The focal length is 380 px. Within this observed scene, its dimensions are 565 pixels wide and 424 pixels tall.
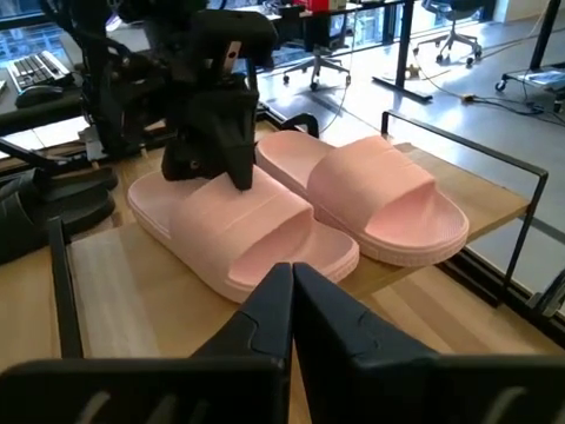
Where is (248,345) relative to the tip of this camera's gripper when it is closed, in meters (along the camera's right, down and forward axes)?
(-0.009, 0.003, -0.048)

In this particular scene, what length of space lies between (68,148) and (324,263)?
828mm

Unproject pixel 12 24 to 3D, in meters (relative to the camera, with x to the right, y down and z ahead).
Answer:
(-2.084, -1.448, 2.782)

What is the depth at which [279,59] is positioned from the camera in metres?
3.79

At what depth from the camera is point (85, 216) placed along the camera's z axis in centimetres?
61.5

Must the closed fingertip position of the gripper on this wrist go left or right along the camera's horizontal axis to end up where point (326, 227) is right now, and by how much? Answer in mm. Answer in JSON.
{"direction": "right", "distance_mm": 34}

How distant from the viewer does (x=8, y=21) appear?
2.77 metres

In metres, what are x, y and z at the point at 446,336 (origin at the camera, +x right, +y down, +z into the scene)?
(0.180, 0.137, 0.430)

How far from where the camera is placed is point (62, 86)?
104.2 cm

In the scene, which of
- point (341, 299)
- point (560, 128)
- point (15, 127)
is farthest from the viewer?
point (560, 128)

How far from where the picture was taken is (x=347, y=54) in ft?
12.52

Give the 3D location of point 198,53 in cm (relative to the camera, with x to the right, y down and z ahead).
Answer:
(-6.6, -12.4, 29.4)

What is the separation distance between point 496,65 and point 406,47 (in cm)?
99.1

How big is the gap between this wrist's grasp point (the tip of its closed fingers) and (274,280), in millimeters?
20

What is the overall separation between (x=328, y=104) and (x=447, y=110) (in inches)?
37.12

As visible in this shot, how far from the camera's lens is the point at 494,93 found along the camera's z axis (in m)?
3.19

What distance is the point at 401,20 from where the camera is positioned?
338.4 centimetres

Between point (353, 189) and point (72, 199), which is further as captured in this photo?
point (72, 199)

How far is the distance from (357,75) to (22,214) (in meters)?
3.69

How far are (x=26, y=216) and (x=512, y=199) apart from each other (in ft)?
2.13

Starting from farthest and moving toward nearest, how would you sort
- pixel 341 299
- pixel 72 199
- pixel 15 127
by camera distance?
pixel 15 127 → pixel 72 199 → pixel 341 299

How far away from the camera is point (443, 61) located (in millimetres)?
3868

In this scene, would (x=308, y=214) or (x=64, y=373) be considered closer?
(x=64, y=373)

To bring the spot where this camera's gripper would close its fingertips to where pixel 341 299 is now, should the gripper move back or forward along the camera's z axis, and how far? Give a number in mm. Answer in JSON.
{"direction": "back", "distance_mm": 29}

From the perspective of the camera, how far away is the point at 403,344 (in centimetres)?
6.3

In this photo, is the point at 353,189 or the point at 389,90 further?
the point at 389,90

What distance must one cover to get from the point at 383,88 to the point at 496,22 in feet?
8.39
